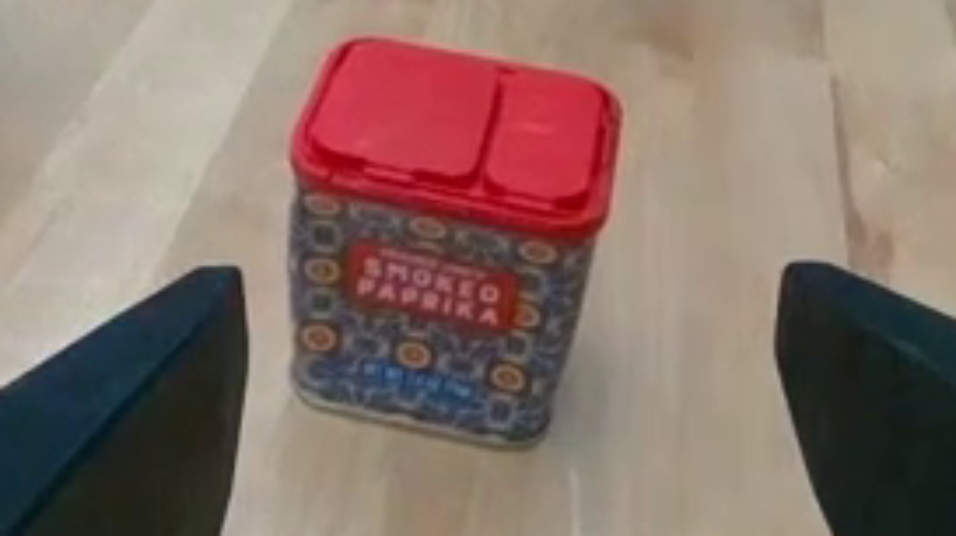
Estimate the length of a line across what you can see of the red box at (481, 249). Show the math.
Actual span ≈ 6.2 cm
Edge pixels: (292, 212), (587, 271)
Span in the image = √((587 - 292)² + (271 - 212)²) = 301 px
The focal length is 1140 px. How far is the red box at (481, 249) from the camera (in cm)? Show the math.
Distance from the camera = focal length × actual span / span in the image = 1140 × 6.2 / 301 = 23.5 cm
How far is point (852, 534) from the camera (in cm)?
9.1
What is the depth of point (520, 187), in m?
0.222
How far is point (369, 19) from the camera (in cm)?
39.8
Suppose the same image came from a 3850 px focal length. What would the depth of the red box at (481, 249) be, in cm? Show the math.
Distance from the camera = focal length × actual span / span in the image = 3850 × 6.2 / 301 = 79.3 cm
